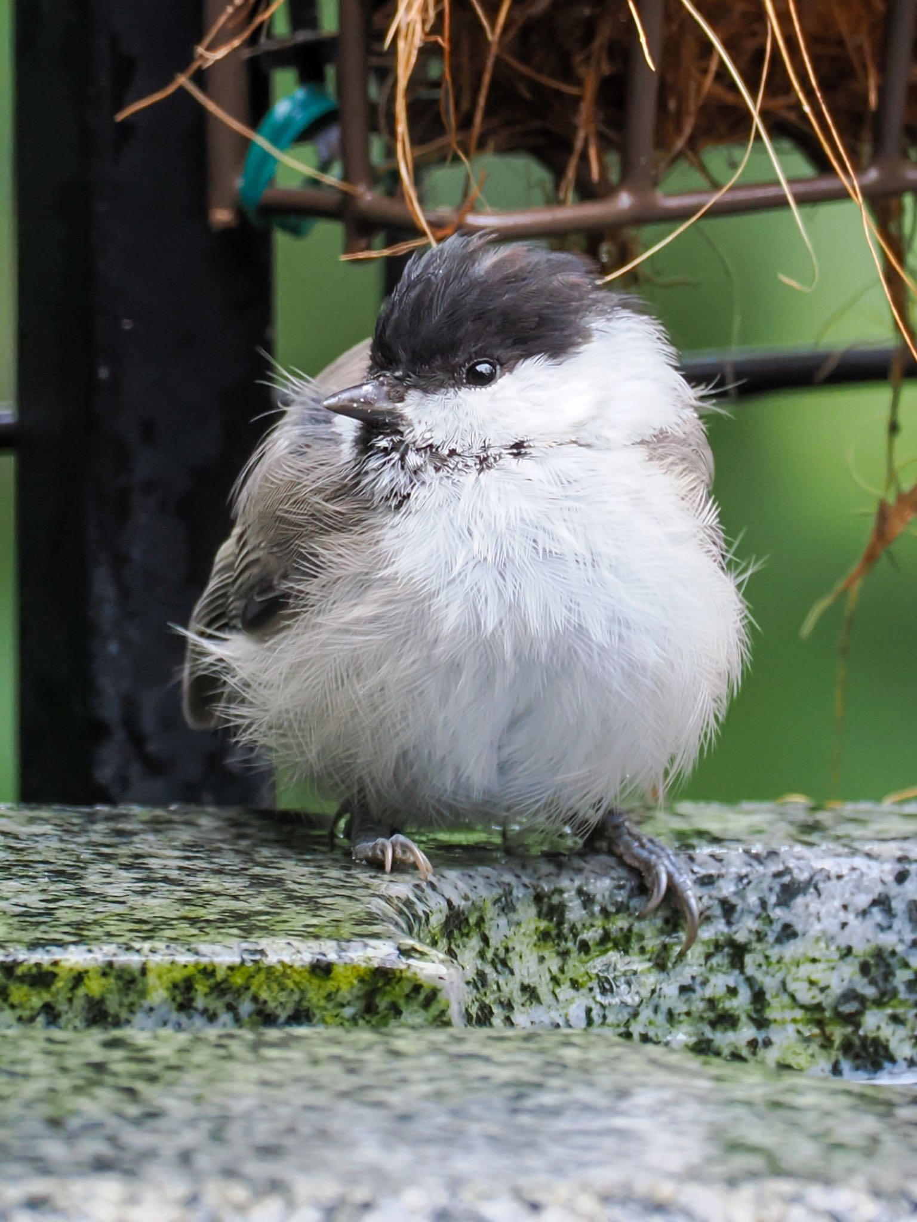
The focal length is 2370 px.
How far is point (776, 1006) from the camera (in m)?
0.277
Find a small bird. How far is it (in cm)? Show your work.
Position in the image: (483, 567)
Opposite edges: (424, 875), (527, 244)
Apparent size = sqrt((527 - 424)**2 + (875 - 244)**2) = 639 px
Physical size ~ 8.0 cm
Depth = focal length * physical size / apparent size = 2370 * 8.0 / 639 = 29.7 cm
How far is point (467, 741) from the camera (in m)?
0.290
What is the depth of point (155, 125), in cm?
32.9
